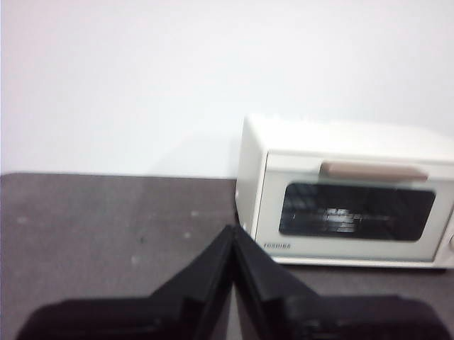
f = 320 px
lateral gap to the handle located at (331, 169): right 4.9 inches
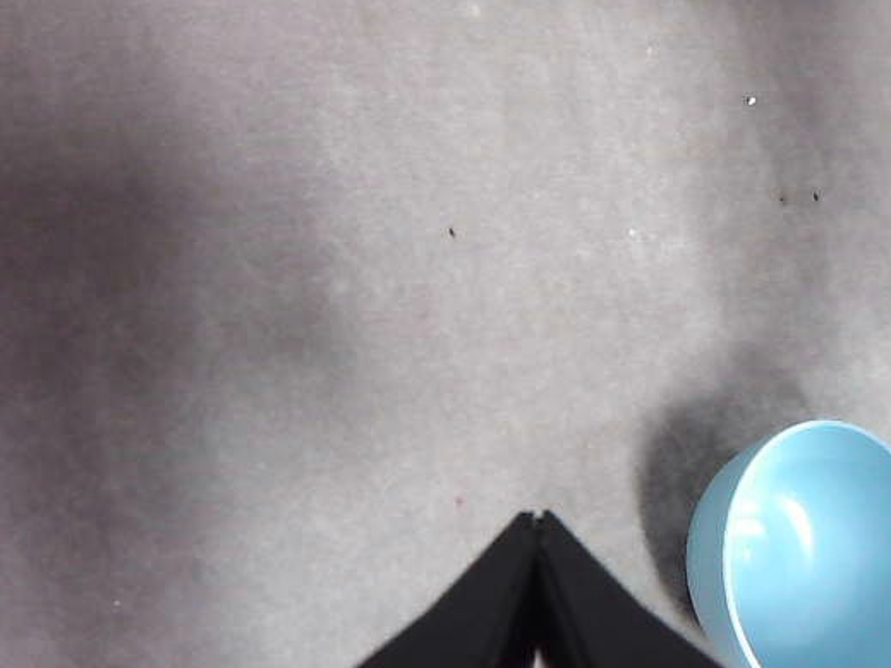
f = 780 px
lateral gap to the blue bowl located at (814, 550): right 5.2 inches
